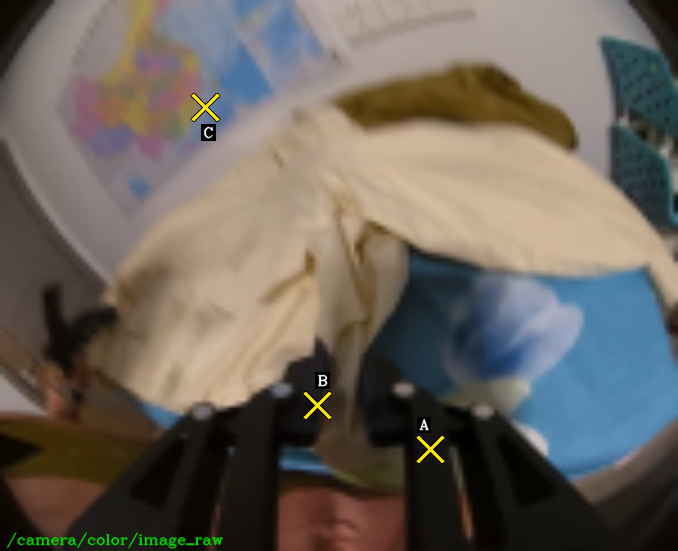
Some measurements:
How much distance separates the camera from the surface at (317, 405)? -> 72 mm
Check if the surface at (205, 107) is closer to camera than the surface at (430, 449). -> no
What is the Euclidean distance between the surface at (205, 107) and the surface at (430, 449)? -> 625 mm
